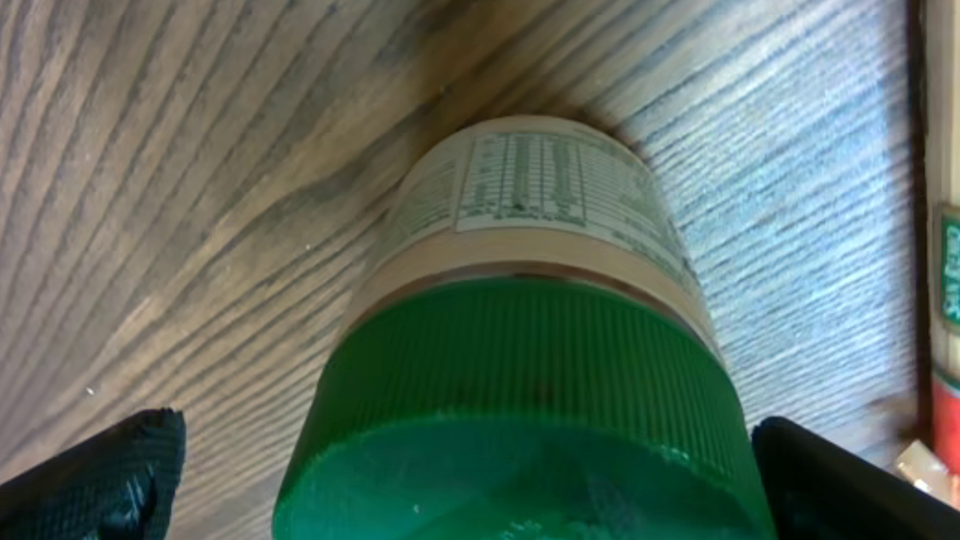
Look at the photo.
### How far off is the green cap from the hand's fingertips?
around 3.4 centimeters

